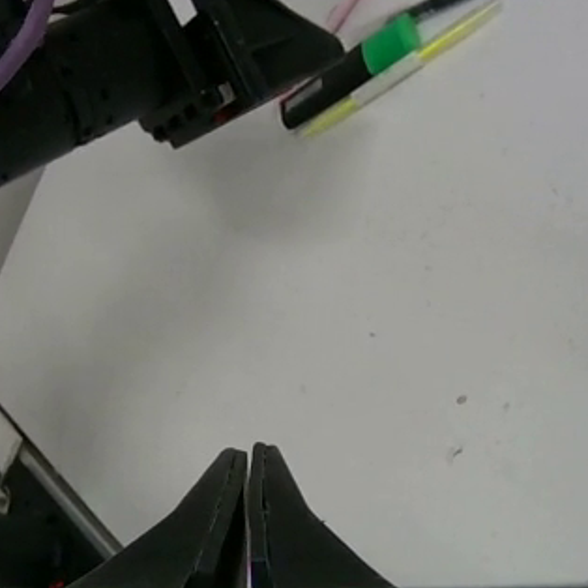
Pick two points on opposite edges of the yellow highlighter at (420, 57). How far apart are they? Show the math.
Actual span ≈ 14.2 cm
Edge pixels: (306, 135), (499, 4)
Span in pixels = √((499 - 306)² + (135 - 4)²) = 233 px
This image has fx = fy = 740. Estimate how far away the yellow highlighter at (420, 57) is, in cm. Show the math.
Distance from the camera = focal length · actual span / span in pixels = 740 · 14.2 / 233 = 45.1 cm
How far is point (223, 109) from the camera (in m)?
0.370
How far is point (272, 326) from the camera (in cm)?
48.4
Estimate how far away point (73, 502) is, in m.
0.585
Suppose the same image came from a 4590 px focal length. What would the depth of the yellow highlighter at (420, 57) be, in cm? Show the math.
Distance from the camera = focal length · actual span / span in pixels = 4590 · 14.2 / 233 = 279.7 cm
